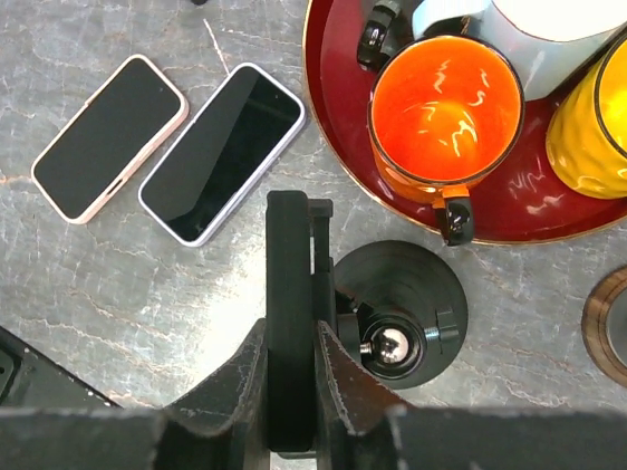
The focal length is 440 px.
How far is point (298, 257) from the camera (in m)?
0.125
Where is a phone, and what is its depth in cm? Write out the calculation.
Location: (136, 108)
Edge pixels: (49, 201), (165, 78)
Apparent size = sqrt((165 - 49)^2 + (201 - 78)^2) = 169 px
Real size: about 15.0 cm
Distance = focal length * real size / apparent size = 440 * 15.0 / 169 = 39.1 cm
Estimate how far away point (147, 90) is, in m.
0.372
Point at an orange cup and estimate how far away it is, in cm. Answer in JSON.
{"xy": [446, 108], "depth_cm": 32.0}
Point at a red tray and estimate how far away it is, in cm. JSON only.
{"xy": [522, 203], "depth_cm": 31.8}
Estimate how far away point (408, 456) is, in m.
0.034
